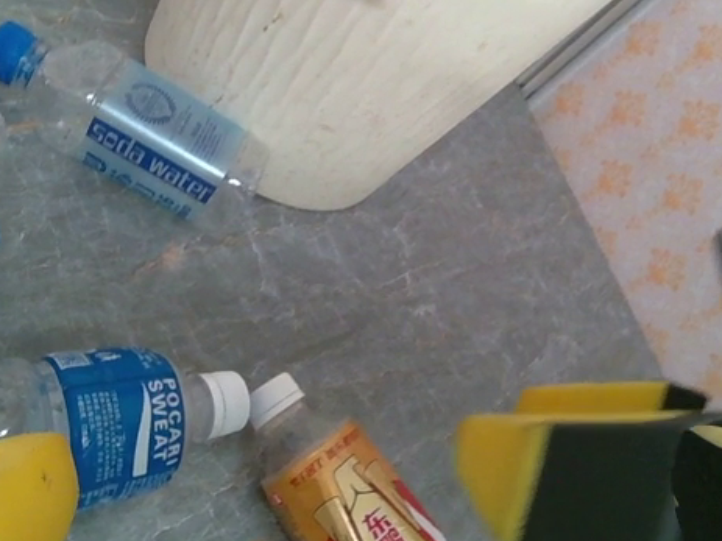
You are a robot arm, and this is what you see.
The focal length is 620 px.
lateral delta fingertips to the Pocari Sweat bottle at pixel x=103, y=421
Left by 4.0 inches
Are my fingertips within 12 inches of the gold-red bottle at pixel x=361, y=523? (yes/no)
Yes
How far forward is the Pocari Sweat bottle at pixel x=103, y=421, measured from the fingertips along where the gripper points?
4.2 inches
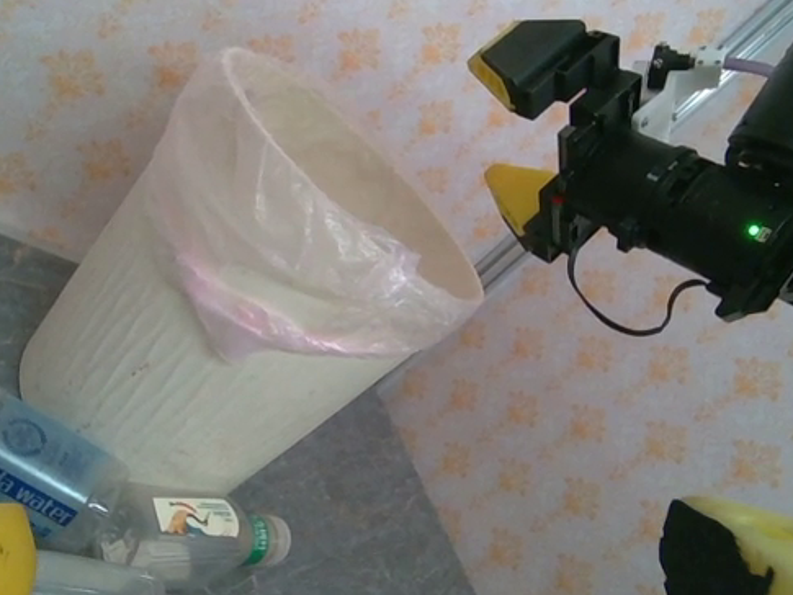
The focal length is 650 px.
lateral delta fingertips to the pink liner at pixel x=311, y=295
Left by 0.7 inches
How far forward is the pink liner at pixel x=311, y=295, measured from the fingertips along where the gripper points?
10.4 inches
